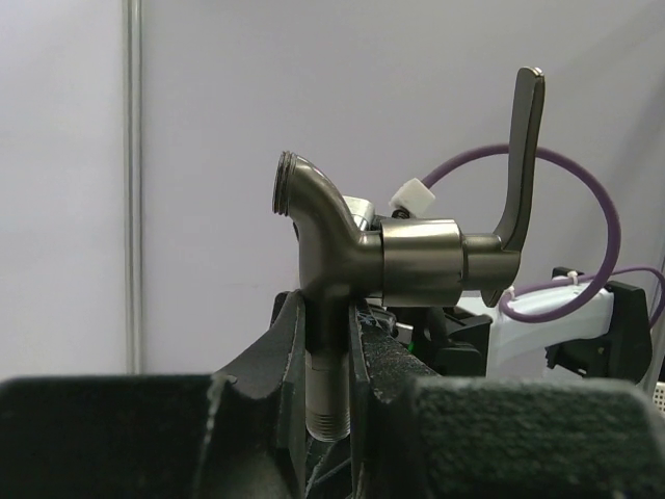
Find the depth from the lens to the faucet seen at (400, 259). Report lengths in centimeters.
Close to 12.5 centimeters.
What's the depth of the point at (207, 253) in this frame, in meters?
Looks like 0.865 meters.
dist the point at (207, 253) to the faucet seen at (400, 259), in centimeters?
Looks like 79.5 centimeters.
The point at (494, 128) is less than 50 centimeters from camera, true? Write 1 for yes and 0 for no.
0
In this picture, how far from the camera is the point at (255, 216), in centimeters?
About 82.8 centimeters from the camera.
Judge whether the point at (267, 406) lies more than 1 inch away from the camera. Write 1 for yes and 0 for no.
1
